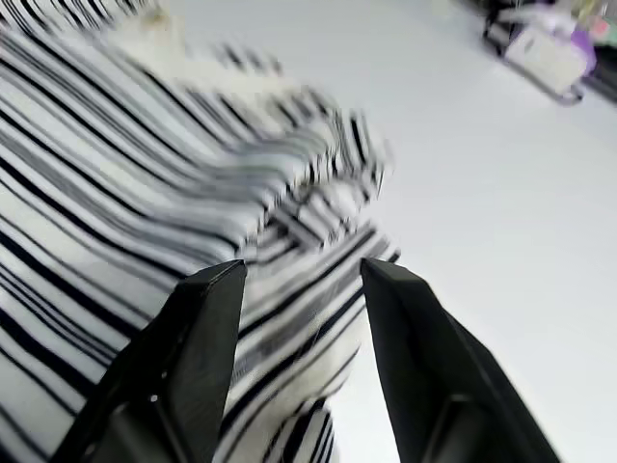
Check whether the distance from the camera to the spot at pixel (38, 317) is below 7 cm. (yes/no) no
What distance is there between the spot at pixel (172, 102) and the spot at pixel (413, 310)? 17.8 cm
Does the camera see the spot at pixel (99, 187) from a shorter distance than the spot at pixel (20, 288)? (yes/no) no
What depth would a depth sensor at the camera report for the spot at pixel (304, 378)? 11.3 cm
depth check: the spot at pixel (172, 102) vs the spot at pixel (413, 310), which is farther the spot at pixel (172, 102)
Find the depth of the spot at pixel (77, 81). 16.0 cm
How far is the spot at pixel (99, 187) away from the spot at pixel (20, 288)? 5.3 cm
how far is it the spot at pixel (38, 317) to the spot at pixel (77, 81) 13.3 cm
